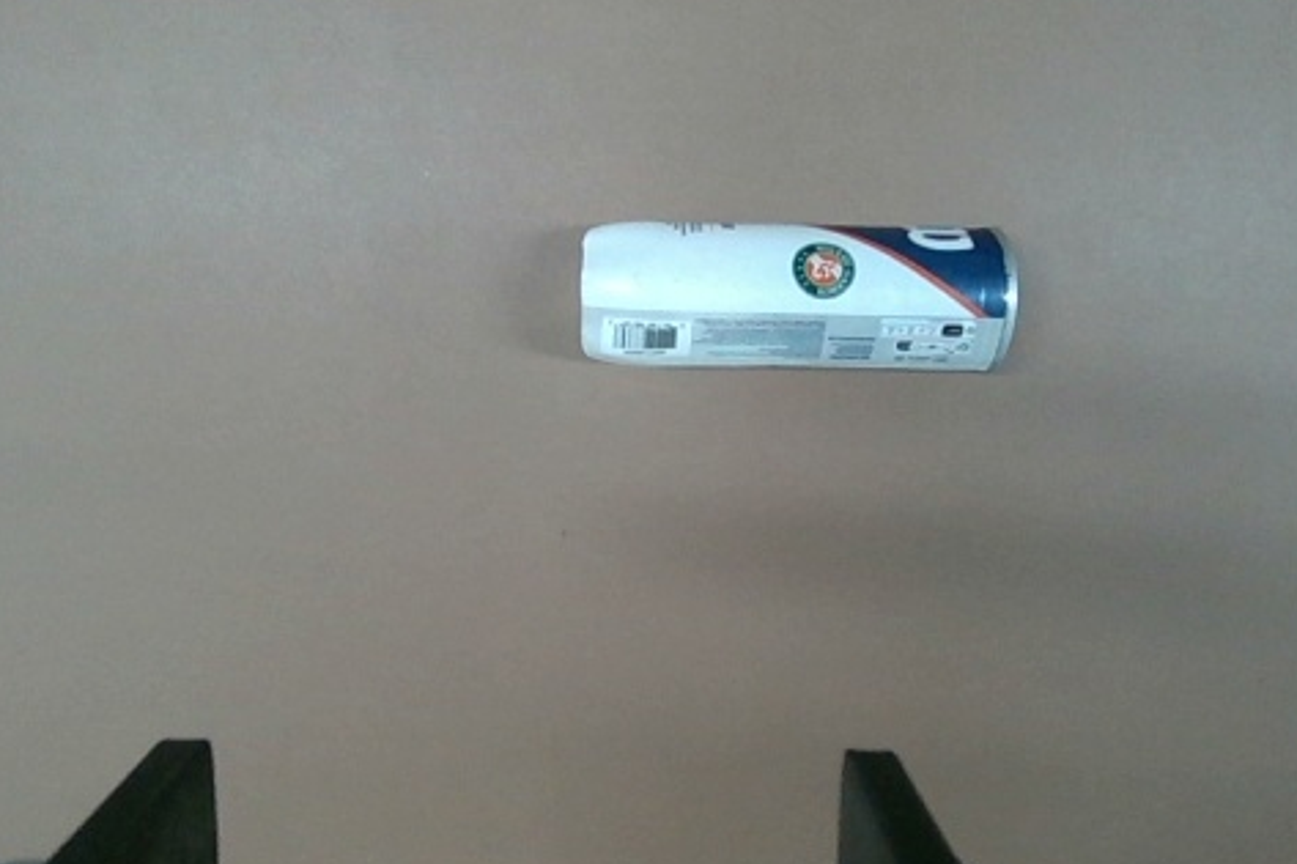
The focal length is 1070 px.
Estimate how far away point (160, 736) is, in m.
0.631
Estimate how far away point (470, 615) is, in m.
0.616
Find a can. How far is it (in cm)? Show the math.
Position in the image: (675, 294)
Opposite edges: (582, 294), (1015, 299)
Apparent size = √((1015 − 582)² + (299 − 294)²) = 433 px
True size ≈ 21.0 cm
Distance from the camera = focal length × true size / apparent size = 1070 × 21.0 / 433 = 51.9 cm
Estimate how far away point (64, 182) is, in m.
0.589
